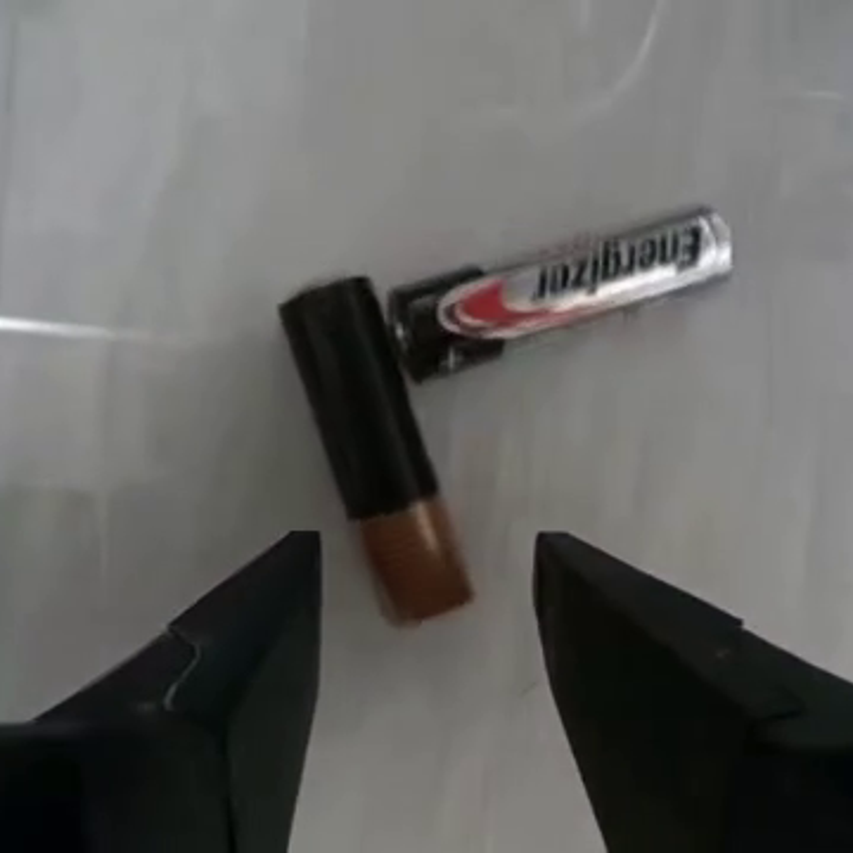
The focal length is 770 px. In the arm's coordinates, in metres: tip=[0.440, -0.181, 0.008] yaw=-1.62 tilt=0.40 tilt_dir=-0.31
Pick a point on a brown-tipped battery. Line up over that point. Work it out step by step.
Brown-tipped battery: at (332, 316)
Going straight down, the gripper lands at: (425, 561)
Gap right in the image ≈ -0.014 m
Gap up in the image ≈ 0.034 m
Image right, in the arm's axes = (cos(yaw), sin(yaw)) = (cos(-1.62), sin(-1.62)) = (-0.049, -0.999)
Image up, in the arm's axes = (-sin(yaw), cos(yaw)) = (0.999, -0.049)
Move = gap right × image right + gap up × image up = -0.014 × (-0.049, -0.999) + 0.034 × (0.999, -0.049) = (0.035, 0.012) m
Target = tip + move = (0.440, -0.181) + (0.035, 0.012) = (0.475, -0.169) m
Length of the move = √(0.035² + 0.012²) = 0.037 m
Already lined up (within 0.02 m)? 0.037 ≥ 0.02, so no
